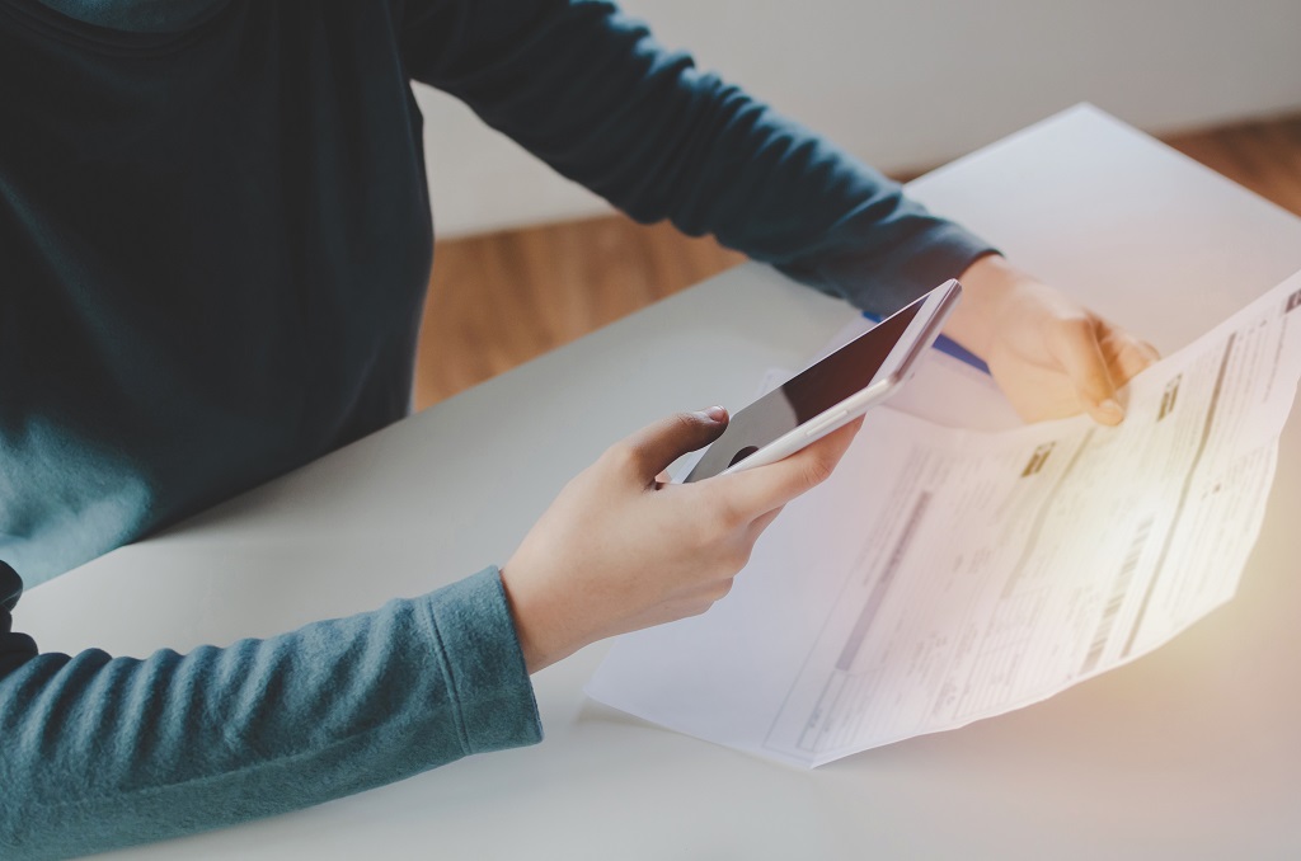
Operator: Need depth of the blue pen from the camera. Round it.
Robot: Somewhere near 80 centimetres.
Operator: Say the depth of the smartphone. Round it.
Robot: Its depth is about 61 centimetres.
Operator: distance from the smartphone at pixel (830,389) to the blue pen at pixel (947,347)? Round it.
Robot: Around 20 centimetres.
